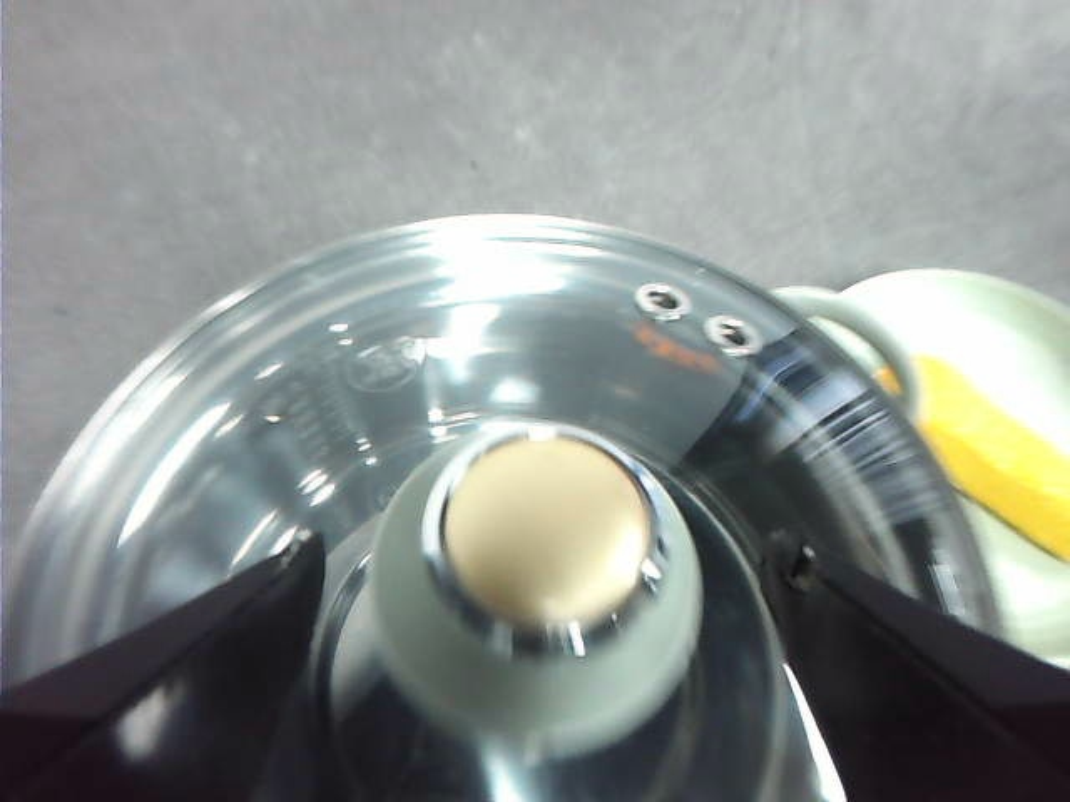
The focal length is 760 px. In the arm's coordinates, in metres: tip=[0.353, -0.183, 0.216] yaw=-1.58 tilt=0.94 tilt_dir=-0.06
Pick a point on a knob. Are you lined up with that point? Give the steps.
Knob: at (544, 568)
Spot straight below the gripper: (543, 574)
Gap right in the picture ≈ 0.000 m
Gap up in the picture ≈ 0.001 m
Picture right, in the arm's axes = (cos(yaw), sin(yaw)) = (cos(-1.58), sin(-1.58)) = (-0.009, -1.000)
Picture up, in the arm's axes = (-sin(yaw), cos(yaw)) = (1.000, -0.009)
Move = gap right × picture right + gap up × picture up = 0.000 × (-0.009, -1.000) + 0.001 × (1.000, -0.009) = (0.001, 0.000) m
Target = tip + move = (0.353, -0.183) + (0.001, 0.000) = (0.354, -0.183) m
Length of the move = √(0.001² + 0.000²) = 0.001 m
Lined up (within 0.02 m)? 0.001 < 0.02, so yes
